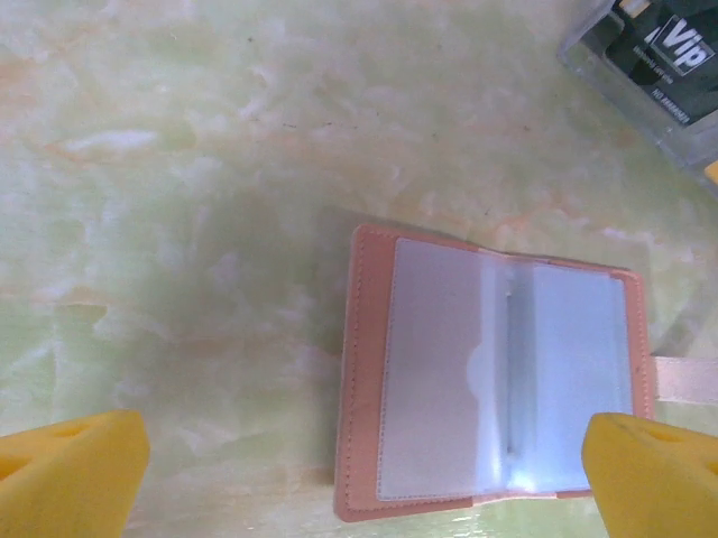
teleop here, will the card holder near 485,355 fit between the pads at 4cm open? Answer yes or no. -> No
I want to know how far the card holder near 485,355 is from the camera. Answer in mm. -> 185
